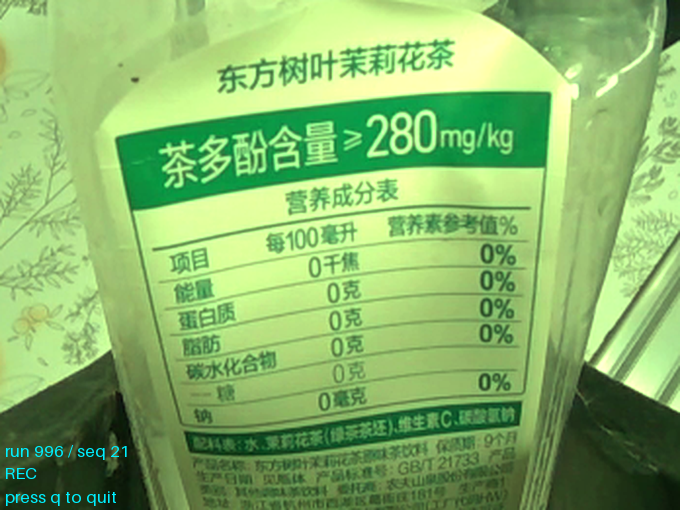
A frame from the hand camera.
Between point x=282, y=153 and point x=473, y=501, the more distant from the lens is point x=473, y=501.
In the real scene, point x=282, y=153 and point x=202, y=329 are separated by 0.020 meters, point to point.
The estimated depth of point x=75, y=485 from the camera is 0.081 meters.
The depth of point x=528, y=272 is 0.079 meters.
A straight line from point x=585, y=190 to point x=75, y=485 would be 0.061 meters long.
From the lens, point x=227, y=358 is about 0.079 meters away.
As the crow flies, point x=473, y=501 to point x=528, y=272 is 0.032 meters.
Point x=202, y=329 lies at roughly 0.077 meters from the camera.
